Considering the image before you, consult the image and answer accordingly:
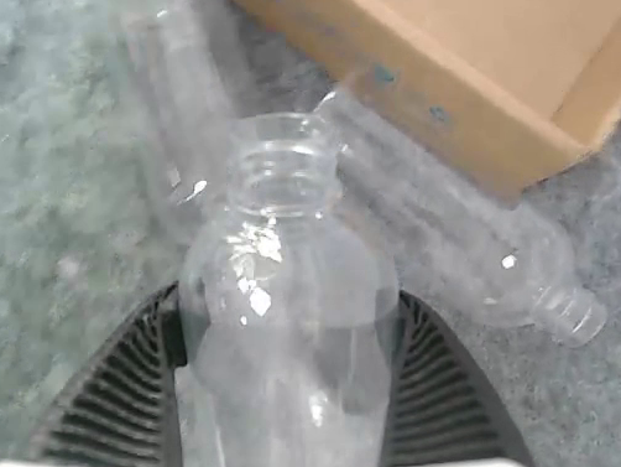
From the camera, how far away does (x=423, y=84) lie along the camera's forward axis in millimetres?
167

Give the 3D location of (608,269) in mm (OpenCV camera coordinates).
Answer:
(109, 13, 203)

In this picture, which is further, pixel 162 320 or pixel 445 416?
pixel 162 320

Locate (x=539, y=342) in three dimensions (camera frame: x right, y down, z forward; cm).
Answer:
(8.1, 3.8, 19.8)

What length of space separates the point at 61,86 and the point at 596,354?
8.50 inches

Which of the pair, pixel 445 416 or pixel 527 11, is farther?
pixel 527 11

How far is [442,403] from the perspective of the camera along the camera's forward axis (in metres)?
0.09

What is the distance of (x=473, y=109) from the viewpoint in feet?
0.53

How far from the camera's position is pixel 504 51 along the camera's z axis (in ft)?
0.71

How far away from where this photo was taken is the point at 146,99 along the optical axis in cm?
20.6

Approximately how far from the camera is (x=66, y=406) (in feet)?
0.29

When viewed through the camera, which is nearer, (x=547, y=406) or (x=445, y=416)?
(x=445, y=416)

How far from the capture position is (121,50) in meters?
0.21

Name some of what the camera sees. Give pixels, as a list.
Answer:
- uncapped bottle (280, 247)

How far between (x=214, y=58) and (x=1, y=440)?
0.15m

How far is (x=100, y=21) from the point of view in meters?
0.21

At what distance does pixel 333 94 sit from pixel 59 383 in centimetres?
13.8

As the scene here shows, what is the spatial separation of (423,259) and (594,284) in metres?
0.06
